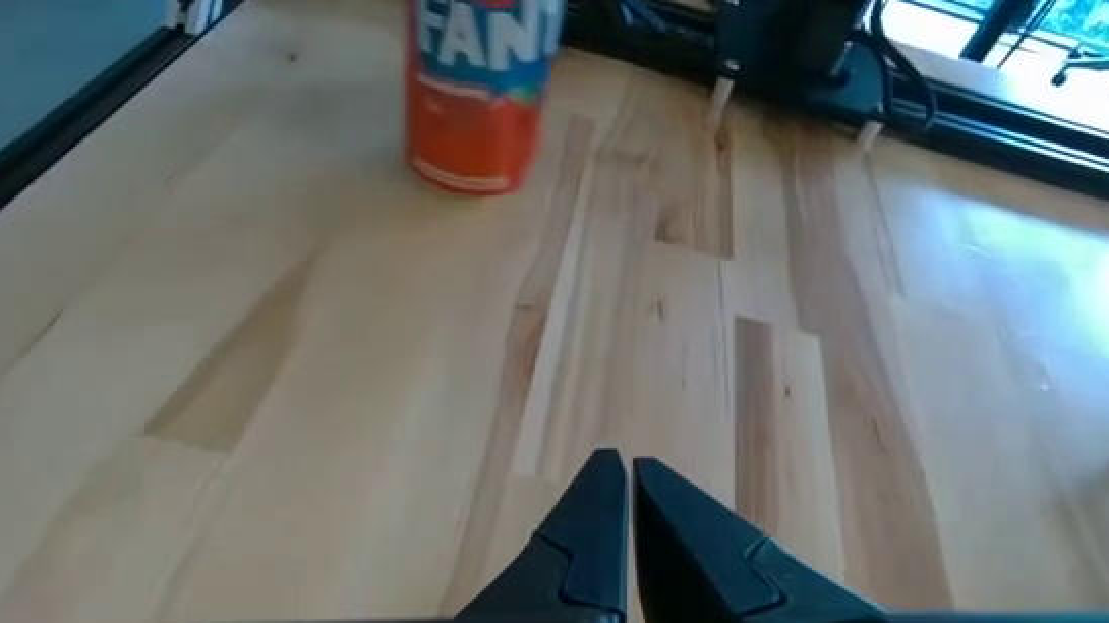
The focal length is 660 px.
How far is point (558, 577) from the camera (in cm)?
6.4
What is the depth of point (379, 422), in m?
0.245
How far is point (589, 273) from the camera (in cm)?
31.7
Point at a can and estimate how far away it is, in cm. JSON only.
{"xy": [483, 41], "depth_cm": 27.7}
